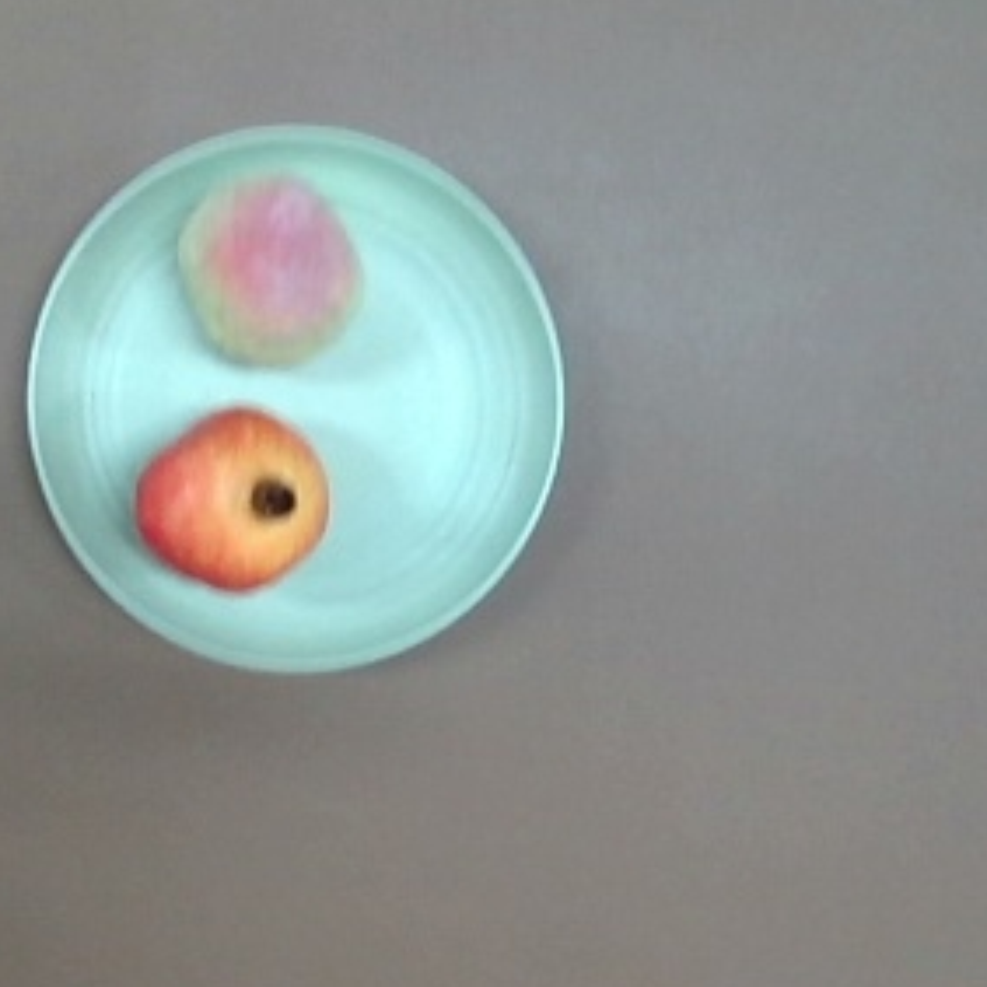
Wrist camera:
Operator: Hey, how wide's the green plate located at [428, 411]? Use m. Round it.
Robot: 0.23 meters
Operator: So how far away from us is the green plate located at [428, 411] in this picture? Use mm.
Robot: 592 millimeters
